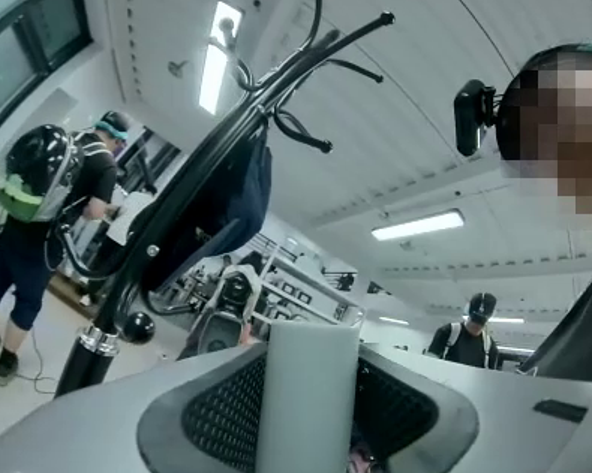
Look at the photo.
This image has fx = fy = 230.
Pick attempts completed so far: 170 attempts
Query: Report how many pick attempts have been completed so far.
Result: So far, 170 pick attempts have been completed.
Query: How far is point (462, 351) from where the picture was taken?
Result: about 4.0 ft
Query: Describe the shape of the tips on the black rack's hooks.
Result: The hooks end in small rounded knobs.
Query: Which is farther from the spot the photo was taken from, the spot near (233, 205) or point (450, 217)?
Result: point (450, 217)
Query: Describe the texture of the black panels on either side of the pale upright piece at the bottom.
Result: The black panels have a mesh-like texture of small repeated holes.
Query: depth check: point (168, 87) vs point (165, 129), which is farther
Result: point (165, 129)
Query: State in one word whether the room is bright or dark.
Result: Bright
